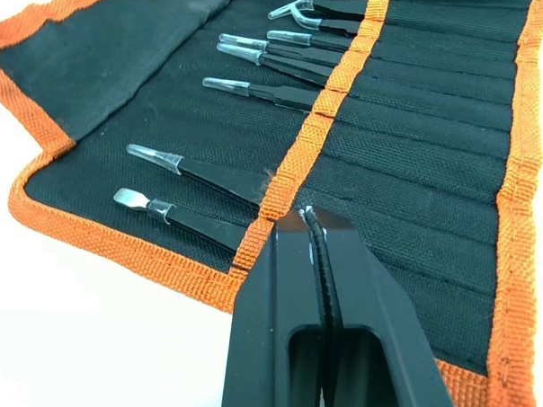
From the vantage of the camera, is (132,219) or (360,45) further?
(360,45)

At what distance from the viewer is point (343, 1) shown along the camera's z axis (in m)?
0.176

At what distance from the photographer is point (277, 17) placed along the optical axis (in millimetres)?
180

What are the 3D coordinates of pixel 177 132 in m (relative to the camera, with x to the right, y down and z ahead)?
(-0.038, -0.029, 0.142)

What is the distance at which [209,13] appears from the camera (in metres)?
0.185

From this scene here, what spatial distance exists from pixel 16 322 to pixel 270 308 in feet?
0.292

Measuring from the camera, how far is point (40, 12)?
0.166 metres

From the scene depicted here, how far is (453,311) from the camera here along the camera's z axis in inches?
3.37

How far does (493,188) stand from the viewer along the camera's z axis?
10.9 centimetres

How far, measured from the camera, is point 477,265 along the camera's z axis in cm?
9.2

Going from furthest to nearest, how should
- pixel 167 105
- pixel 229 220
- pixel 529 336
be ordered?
pixel 167 105 → pixel 229 220 → pixel 529 336

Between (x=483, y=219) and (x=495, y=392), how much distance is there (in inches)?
1.77

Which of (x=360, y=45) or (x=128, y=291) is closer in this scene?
(x=128, y=291)

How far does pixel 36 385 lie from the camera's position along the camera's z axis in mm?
93

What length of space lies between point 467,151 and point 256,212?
0.245ft

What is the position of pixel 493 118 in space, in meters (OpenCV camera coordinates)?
(0.081, -0.031, 0.127)

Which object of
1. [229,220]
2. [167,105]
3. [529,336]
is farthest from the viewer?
[167,105]

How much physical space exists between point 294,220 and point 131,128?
0.087 meters

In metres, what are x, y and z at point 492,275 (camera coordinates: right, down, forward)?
(0.057, 0.019, 0.090)

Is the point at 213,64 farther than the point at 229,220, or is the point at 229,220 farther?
the point at 213,64

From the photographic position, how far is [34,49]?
0.160 meters

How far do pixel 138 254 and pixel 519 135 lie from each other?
132 mm

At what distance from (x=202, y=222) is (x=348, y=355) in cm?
6.3
